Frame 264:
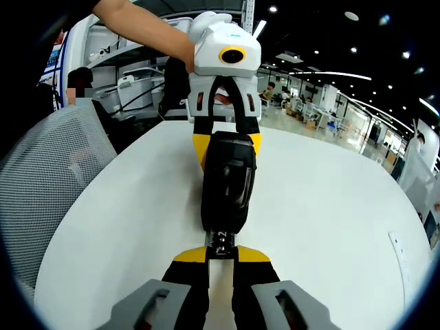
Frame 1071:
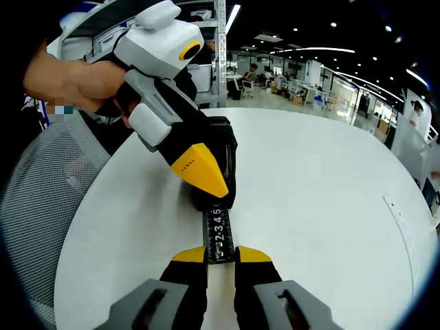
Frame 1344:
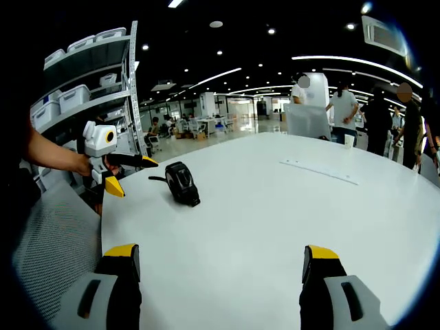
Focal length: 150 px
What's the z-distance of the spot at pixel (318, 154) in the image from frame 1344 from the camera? About 53.0 cm.
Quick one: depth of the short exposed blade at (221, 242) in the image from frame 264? About 12.0 cm.
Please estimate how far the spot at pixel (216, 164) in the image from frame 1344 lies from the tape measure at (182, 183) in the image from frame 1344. About 24.3 cm.
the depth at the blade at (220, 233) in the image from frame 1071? About 11.9 cm.
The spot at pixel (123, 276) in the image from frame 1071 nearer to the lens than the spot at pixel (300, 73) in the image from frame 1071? Yes.
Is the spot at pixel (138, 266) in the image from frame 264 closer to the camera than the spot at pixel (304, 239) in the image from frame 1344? Yes.
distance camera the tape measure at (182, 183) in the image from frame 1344 About 30.4 cm.
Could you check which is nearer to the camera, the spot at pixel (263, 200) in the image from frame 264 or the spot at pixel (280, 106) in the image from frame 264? The spot at pixel (263, 200) in the image from frame 264.
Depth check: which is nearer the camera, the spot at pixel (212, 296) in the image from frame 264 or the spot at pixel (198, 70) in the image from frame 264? The spot at pixel (212, 296) in the image from frame 264.
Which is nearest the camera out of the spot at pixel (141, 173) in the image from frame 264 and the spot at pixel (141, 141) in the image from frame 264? The spot at pixel (141, 173) in the image from frame 264.
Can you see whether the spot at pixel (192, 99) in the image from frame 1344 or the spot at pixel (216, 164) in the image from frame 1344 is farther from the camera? The spot at pixel (192, 99) in the image from frame 1344.
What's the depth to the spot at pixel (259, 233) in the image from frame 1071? About 14.0 cm.
